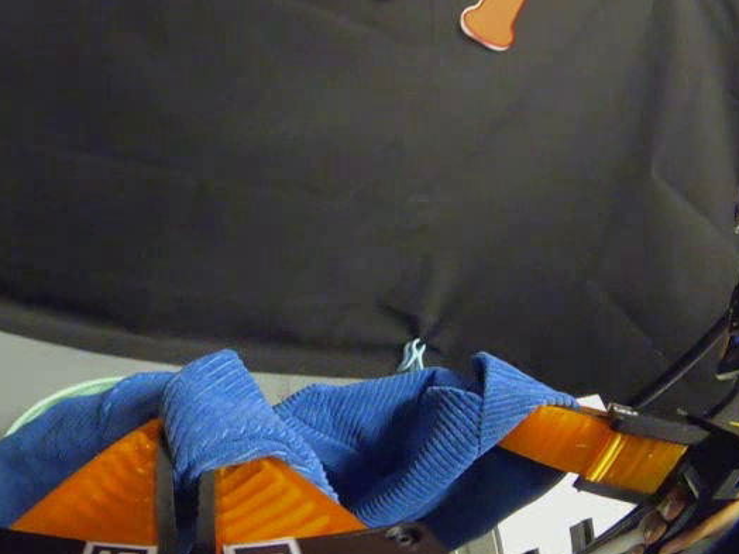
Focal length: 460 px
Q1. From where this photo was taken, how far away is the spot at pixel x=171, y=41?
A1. About 19.7 in.

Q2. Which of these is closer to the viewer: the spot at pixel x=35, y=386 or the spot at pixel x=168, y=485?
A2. The spot at pixel x=168, y=485.

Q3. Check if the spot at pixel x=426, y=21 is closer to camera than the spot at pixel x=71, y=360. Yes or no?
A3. Yes.

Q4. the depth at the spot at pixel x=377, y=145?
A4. The camera is 30.6 in from the spot at pixel x=377, y=145.

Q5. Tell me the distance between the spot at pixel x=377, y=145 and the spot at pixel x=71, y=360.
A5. About 32.8 in apart.

